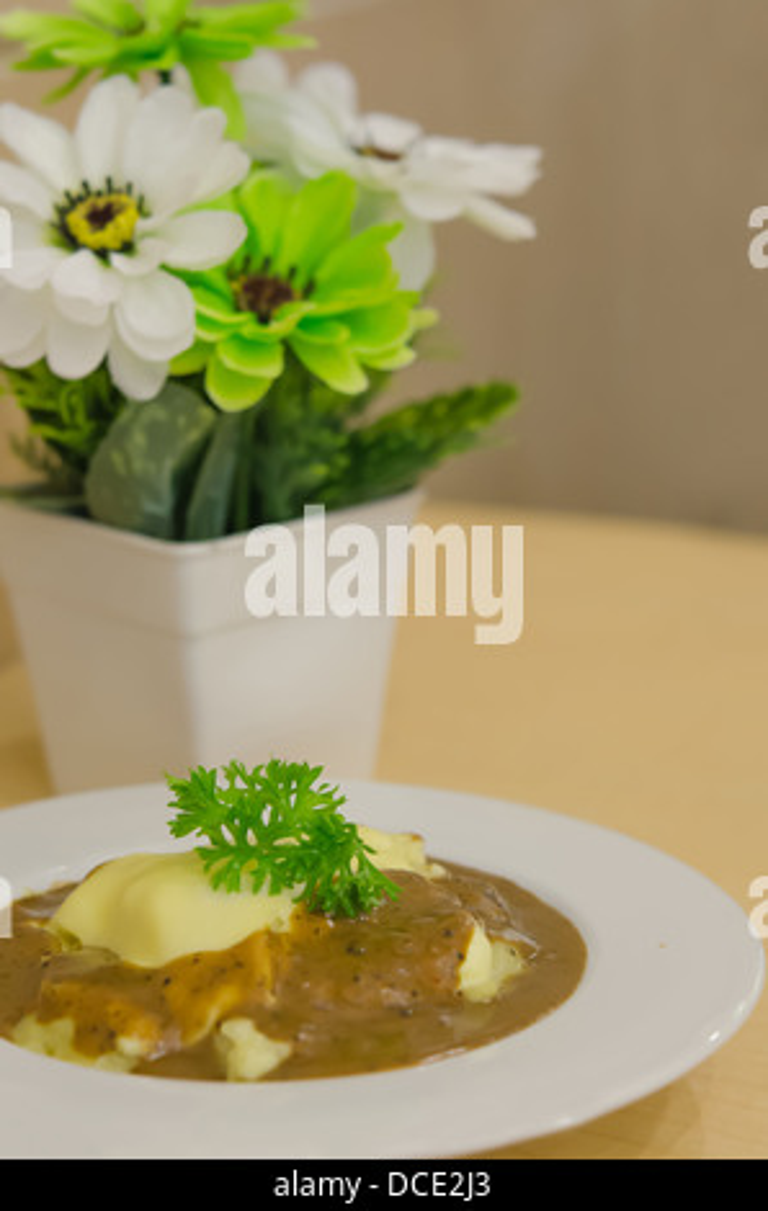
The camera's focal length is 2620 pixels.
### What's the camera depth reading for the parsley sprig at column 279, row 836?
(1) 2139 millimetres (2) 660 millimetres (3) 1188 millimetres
2

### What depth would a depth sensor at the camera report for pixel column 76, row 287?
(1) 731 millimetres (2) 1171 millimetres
1

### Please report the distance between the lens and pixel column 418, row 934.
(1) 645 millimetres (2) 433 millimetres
1

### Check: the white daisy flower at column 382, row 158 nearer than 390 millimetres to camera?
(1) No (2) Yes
1

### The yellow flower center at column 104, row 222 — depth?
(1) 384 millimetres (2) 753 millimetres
2

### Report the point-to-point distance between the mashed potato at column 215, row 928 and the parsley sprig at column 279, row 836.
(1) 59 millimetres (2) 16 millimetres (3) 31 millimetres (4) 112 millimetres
3

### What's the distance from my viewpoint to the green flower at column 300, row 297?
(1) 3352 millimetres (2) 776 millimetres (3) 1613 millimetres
2

